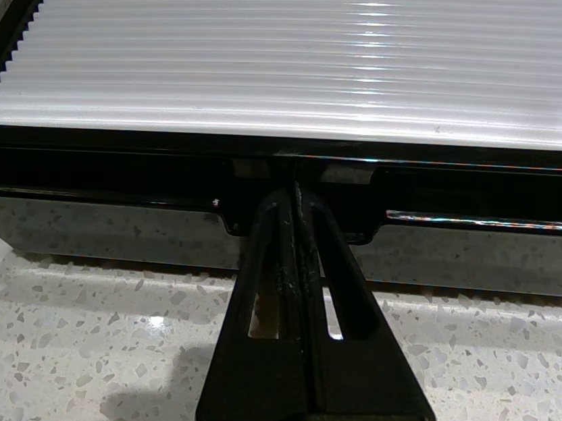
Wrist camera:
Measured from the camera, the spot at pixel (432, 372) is 6.0 inches away.
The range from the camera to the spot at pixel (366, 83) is 5.0 inches.
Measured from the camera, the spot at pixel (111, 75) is 5.2 inches away.
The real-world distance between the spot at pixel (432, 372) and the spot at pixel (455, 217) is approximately 2.5 inches.
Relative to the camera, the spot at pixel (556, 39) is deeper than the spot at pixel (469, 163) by 1.0 inches.
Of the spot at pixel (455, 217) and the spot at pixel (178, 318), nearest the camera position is the spot at pixel (455, 217).
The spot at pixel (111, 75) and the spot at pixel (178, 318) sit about 3.4 inches from each other.
